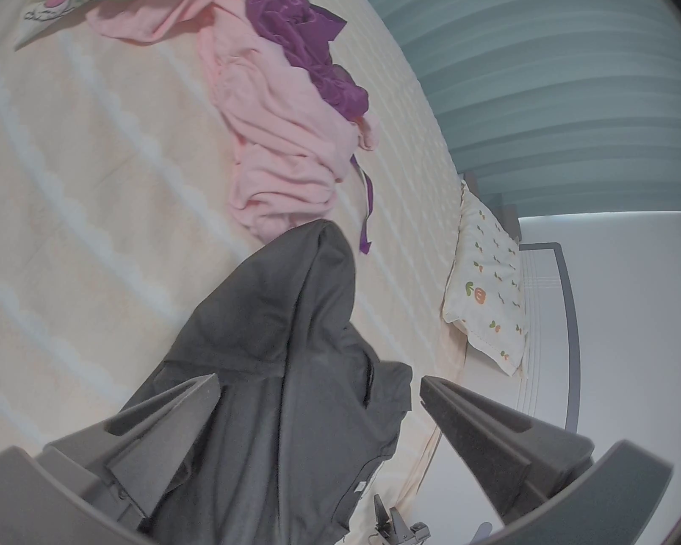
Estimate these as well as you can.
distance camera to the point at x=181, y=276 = 14.3 cm.
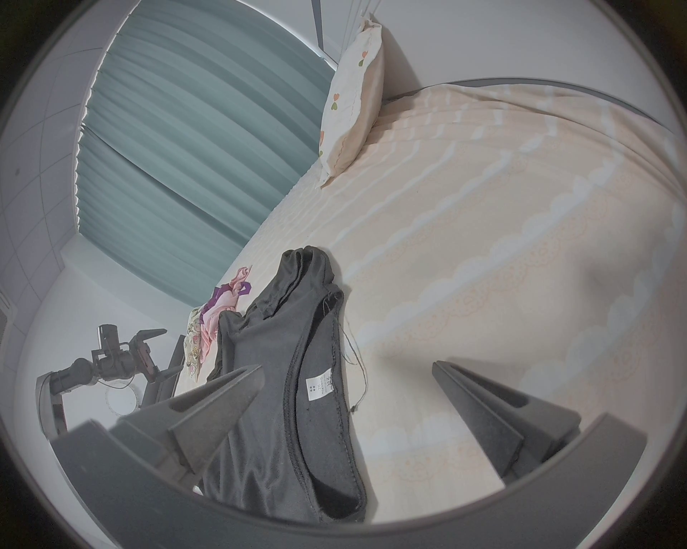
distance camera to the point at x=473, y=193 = 13.6 cm.
